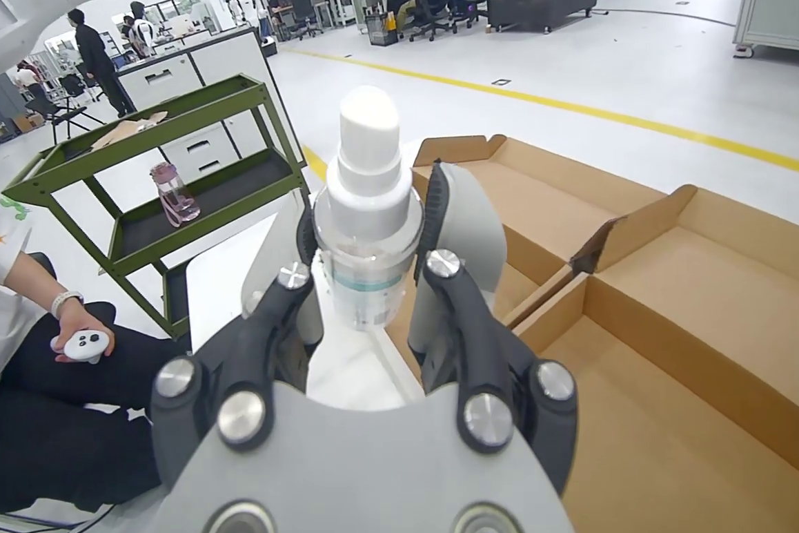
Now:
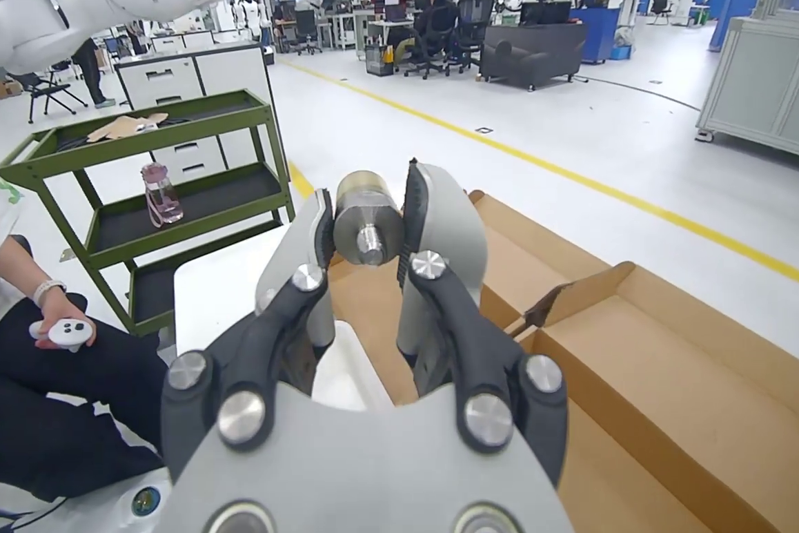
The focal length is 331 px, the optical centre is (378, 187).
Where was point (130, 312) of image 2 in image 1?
[166, 314]
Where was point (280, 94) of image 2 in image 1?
[285, 81]
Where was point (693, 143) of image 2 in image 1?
[731, 61]
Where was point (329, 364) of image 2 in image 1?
[354, 344]
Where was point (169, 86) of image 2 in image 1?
[169, 87]
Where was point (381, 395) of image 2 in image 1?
[409, 377]
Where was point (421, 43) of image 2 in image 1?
[422, 2]
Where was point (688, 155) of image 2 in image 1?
[728, 74]
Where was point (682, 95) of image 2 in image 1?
[713, 13]
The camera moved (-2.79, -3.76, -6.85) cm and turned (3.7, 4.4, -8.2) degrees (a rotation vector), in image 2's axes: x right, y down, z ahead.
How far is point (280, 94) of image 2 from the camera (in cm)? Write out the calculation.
Match in image 1: (285, 81)
Lens distortion: small
With the camera's turn undone = (285, 81) rotated by (-3.7, -4.4, 8.2) degrees = (274, 88)
Disparity in x = 274 - 280 = -6 px, too small to triangulate
Depth by eye ~ 408.2 cm
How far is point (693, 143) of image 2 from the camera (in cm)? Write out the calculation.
Match in image 1: (731, 61)
Lens distortion: too large to triangulate
Depth by eye ~ 207.5 cm
